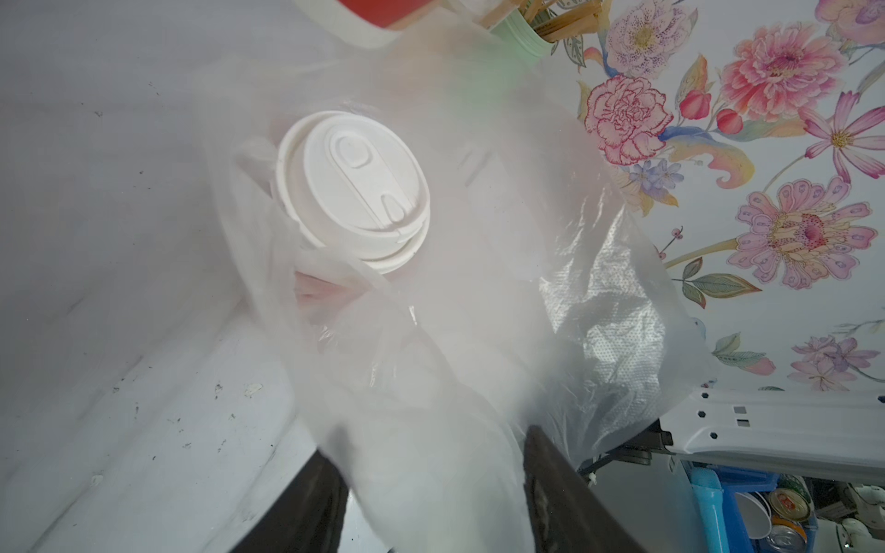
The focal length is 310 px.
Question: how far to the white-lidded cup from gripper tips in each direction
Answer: 3.8 cm to the left, then 5.7 cm up, then 11.0 cm forward

